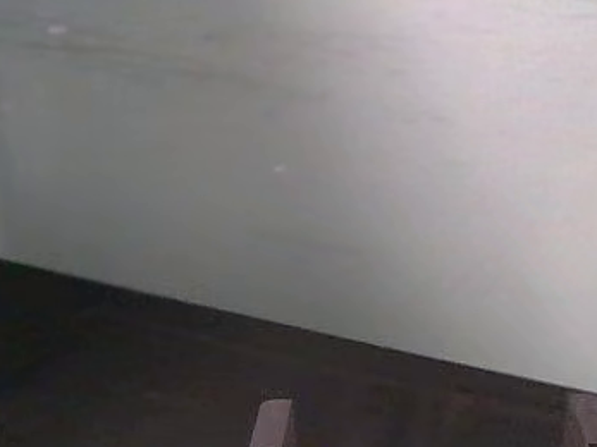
What's the range from the camera to point x=365, y=360?
About 0.513 m.
So how far away from us is point x=472, y=219 in this picture?
About 0.779 m.
distance from camera to point x=362, y=128?
About 0.795 m.
Work out which of point x=155, y=432 and point x=166, y=293 is closer to the camera.
Point x=155, y=432.
